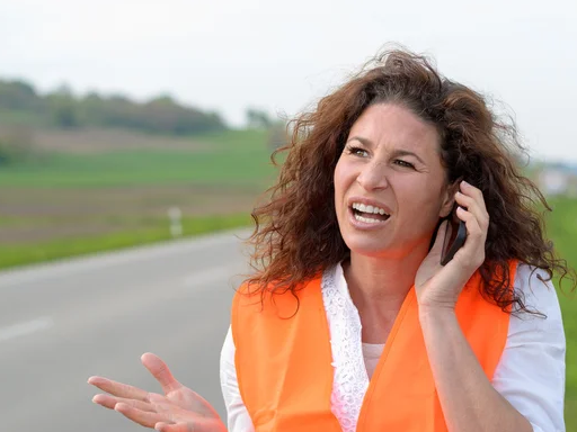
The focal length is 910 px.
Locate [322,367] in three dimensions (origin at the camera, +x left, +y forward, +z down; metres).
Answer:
(-0.09, 2.40, 0.40)

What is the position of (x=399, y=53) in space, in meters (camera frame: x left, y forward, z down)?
(-0.33, 2.75, -0.49)

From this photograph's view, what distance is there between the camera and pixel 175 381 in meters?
2.59

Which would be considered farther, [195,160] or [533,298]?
[195,160]

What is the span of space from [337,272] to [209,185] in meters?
53.5

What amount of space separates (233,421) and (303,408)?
0.89 ft

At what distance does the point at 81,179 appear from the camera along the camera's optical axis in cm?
5235

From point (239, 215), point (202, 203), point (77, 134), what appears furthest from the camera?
point (77, 134)

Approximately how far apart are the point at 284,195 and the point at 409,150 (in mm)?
631

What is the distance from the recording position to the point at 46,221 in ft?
99.8

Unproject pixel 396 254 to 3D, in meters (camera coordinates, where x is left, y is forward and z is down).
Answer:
(-0.30, 2.57, 0.11)

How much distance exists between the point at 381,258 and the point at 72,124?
6972 cm

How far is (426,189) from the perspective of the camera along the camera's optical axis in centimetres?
252

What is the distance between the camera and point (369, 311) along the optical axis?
2.62 metres

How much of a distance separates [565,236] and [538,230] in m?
31.1

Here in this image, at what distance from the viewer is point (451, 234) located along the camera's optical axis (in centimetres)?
259

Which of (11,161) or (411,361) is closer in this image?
(411,361)

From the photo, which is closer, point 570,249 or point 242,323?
point 242,323

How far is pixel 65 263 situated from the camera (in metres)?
16.4

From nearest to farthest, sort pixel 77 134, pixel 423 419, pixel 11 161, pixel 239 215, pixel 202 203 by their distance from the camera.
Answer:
pixel 423 419 < pixel 239 215 < pixel 202 203 < pixel 11 161 < pixel 77 134

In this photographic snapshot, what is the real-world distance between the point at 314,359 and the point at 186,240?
67.0ft

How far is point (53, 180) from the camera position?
49.7 m

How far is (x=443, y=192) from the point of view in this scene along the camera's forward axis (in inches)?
102
